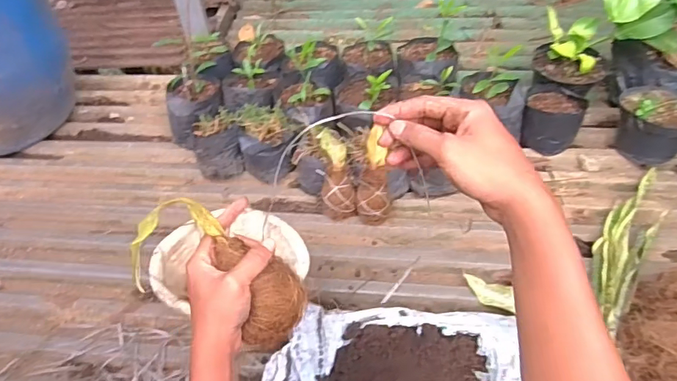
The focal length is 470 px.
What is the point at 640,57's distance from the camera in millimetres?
1166

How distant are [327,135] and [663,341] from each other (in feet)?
2.166

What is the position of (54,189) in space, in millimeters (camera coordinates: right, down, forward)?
(-708, -2, 1142)

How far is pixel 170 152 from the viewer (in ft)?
3.980

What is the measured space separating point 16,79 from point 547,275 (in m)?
1.236

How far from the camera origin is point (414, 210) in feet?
3.500

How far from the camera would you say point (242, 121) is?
1.093 m

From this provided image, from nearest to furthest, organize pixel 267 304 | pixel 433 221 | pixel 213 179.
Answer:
pixel 267 304 < pixel 433 221 < pixel 213 179

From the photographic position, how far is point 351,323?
800mm

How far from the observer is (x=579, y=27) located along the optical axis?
3.703ft

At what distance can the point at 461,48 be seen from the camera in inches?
56.51

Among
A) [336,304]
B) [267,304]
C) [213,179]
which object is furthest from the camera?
[213,179]

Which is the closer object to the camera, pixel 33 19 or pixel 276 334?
pixel 276 334

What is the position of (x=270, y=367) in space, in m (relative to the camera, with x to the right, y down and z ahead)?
(-0.113, 0.288, 0.775)

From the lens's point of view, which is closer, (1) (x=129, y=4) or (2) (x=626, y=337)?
(2) (x=626, y=337)

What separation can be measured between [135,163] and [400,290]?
2.448 ft

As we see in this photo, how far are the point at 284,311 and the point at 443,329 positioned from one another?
1.368 ft

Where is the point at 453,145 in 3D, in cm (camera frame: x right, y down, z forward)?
(8.8, -3.5, 37.0)

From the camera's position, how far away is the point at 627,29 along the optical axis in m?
1.106

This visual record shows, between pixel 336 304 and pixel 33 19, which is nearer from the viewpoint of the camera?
pixel 336 304

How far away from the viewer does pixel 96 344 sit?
85.0 cm

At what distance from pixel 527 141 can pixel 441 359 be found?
59.6 centimetres

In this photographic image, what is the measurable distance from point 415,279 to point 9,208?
3.141 ft
